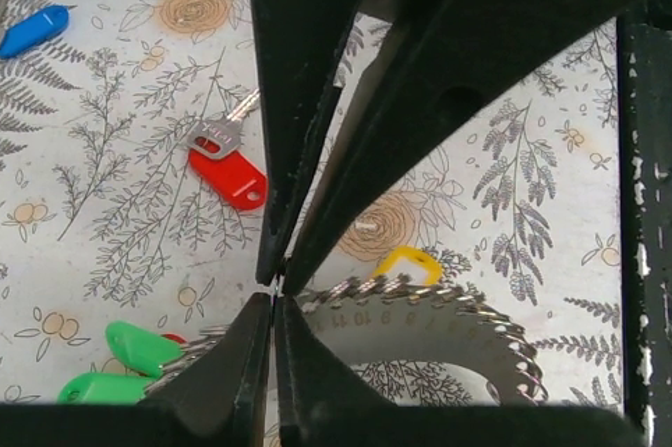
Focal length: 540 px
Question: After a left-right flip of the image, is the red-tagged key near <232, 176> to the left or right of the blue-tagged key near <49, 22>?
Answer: Left.

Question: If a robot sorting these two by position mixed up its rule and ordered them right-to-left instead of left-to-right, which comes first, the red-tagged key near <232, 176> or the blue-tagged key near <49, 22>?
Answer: The red-tagged key.

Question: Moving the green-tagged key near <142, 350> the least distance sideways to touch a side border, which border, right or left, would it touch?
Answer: Left.

